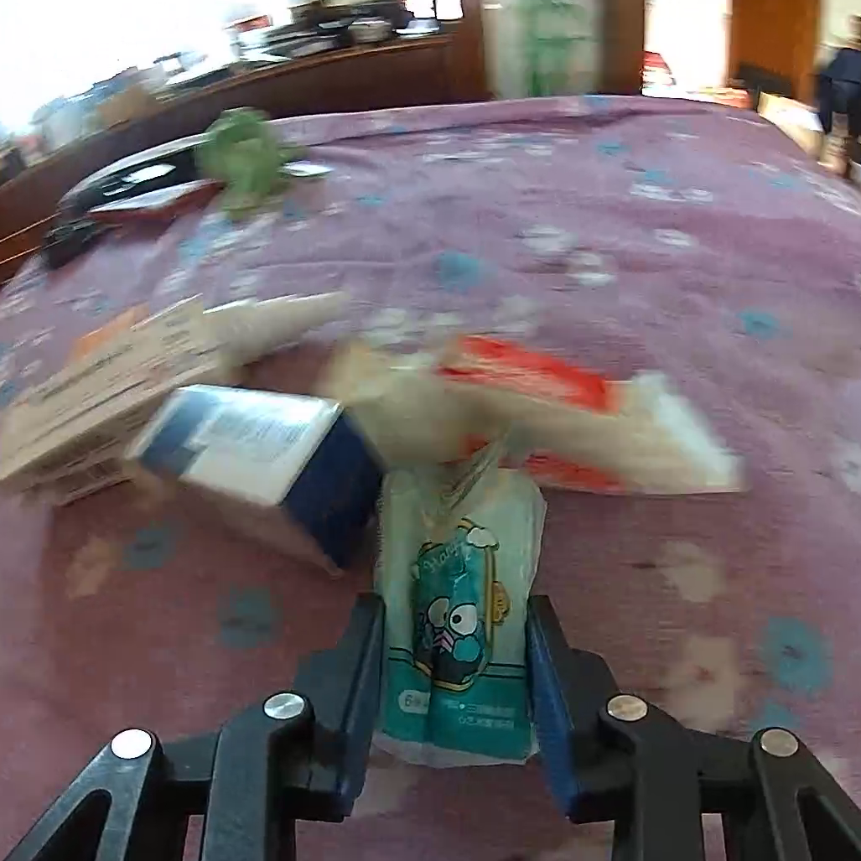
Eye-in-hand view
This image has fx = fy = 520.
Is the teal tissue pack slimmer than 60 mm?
yes
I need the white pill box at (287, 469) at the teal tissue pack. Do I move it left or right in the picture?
right
